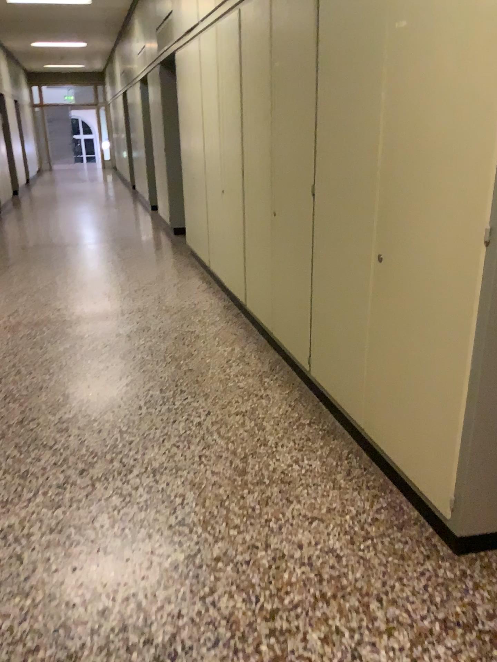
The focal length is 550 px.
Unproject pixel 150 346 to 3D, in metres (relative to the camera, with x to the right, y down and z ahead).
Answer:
(-0.68, 0.16, 3.84)

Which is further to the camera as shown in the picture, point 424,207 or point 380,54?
point 380,54

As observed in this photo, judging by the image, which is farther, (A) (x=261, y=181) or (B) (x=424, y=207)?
(A) (x=261, y=181)

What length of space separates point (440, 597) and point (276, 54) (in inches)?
107

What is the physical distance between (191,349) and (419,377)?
6.83ft

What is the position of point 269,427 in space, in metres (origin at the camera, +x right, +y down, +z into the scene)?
(0.11, 0.53, 2.81)

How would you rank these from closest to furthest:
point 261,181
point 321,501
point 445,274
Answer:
point 445,274, point 321,501, point 261,181

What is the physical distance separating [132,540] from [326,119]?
1952mm

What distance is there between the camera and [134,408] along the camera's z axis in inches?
119

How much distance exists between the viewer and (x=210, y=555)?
1983mm

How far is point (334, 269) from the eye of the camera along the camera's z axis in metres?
2.58

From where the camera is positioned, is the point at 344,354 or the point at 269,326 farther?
the point at 269,326

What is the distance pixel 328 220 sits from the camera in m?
2.57

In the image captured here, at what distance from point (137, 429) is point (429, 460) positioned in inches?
58.7

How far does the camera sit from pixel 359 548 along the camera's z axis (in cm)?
200

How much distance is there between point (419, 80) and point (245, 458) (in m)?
1.71

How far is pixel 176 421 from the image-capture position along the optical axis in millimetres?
2889

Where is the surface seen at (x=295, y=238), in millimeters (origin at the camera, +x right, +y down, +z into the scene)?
(258, -465, 2975)

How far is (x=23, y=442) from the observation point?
8.98ft

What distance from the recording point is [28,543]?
2.07 metres

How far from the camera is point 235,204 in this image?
405 cm

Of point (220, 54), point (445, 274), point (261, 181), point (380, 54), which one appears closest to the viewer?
point (445, 274)

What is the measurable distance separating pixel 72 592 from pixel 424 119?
195 centimetres
